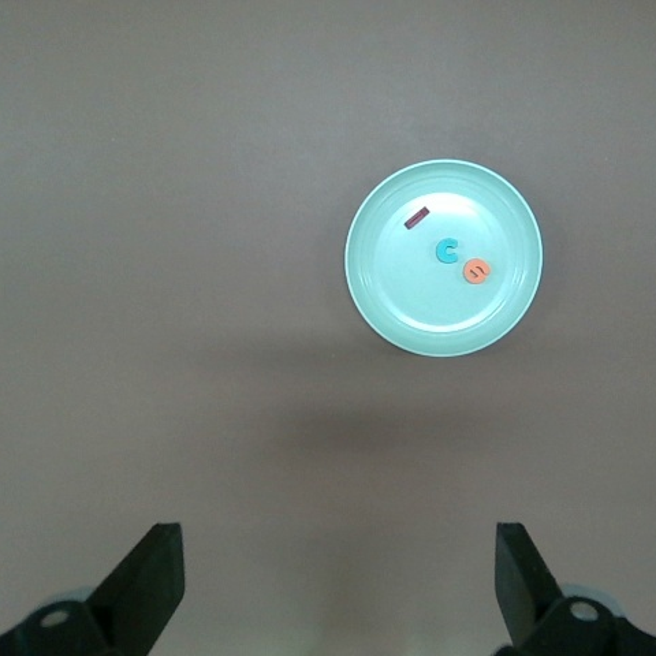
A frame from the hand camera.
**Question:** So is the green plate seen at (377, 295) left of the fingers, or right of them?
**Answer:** It's right for the green plate seen at (377, 295).

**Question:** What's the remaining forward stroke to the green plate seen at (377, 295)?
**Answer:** 0.395 m or so.

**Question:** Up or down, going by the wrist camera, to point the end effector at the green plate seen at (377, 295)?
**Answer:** Should be up.

